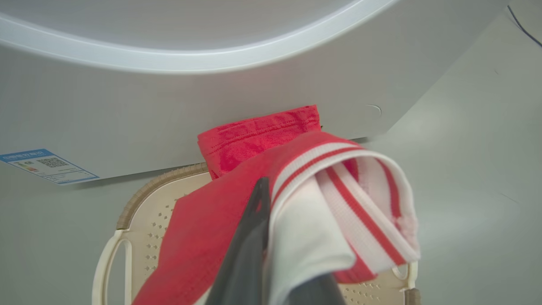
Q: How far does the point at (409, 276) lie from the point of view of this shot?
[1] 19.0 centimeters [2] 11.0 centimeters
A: 1
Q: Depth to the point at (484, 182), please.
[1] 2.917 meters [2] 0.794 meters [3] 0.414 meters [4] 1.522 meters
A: 3
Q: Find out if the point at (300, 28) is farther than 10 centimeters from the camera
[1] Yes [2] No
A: 1
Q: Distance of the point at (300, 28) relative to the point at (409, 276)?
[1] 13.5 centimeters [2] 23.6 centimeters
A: 2
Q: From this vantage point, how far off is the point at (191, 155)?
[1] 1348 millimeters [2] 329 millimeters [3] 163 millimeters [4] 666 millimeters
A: 2
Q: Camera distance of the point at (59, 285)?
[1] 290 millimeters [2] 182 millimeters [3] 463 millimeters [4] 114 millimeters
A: 1
